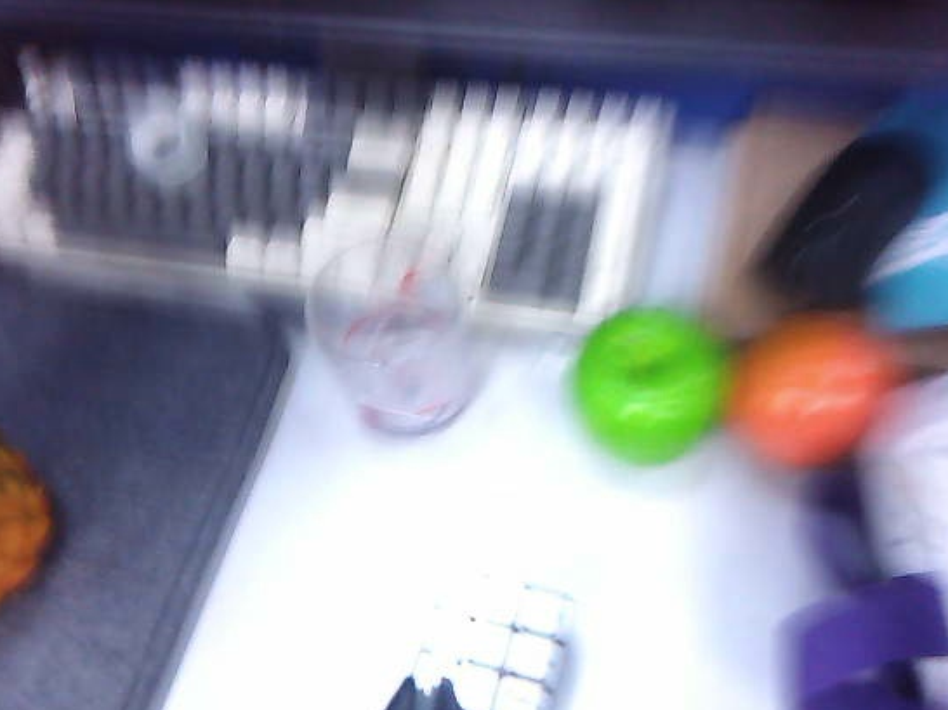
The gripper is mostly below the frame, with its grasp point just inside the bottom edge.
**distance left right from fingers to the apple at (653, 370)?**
78 mm right

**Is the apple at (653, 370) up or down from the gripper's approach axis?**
down

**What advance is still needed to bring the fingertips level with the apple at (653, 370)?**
271 mm

